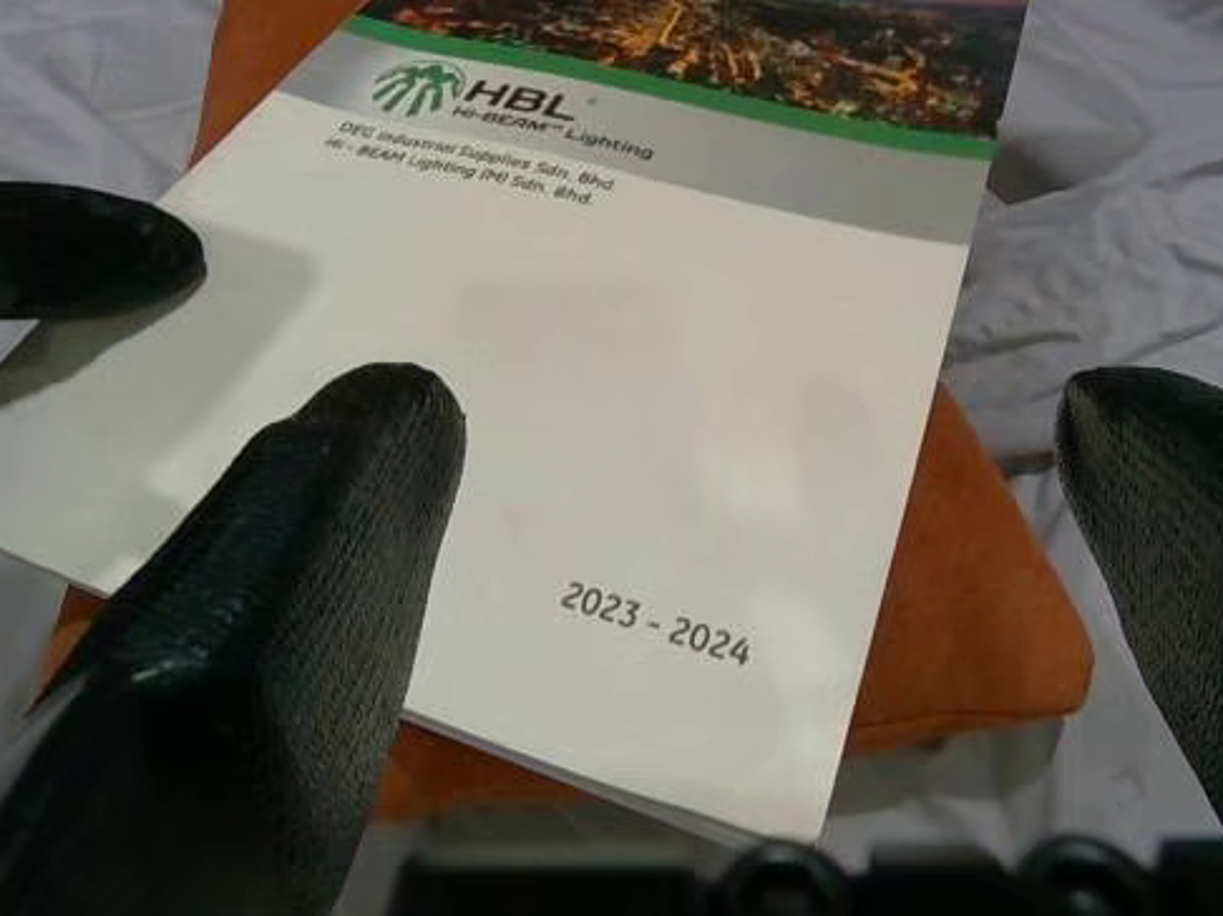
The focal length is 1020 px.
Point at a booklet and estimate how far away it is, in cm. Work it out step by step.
Pixel: (630, 167)
Edges: (175, 187), (932, 385)
Size in the image = sqrt((932 - 175)^2 + (385 - 187)^2) = 782 px
True size ≈ 12.2 cm
Depth = focal length * true size / size in the image = 1020 * 12.2 / 782 = 15.9 cm
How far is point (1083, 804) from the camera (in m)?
0.150
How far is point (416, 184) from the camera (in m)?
0.164
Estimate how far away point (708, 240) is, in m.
0.156
